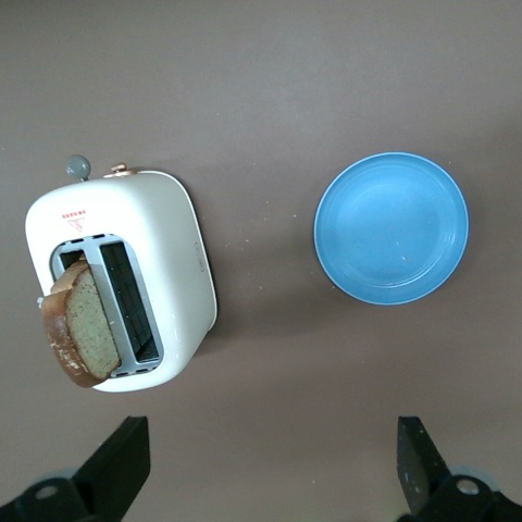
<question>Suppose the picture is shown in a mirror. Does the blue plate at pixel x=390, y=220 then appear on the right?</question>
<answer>no</answer>
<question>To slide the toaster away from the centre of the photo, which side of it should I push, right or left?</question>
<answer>right</answer>
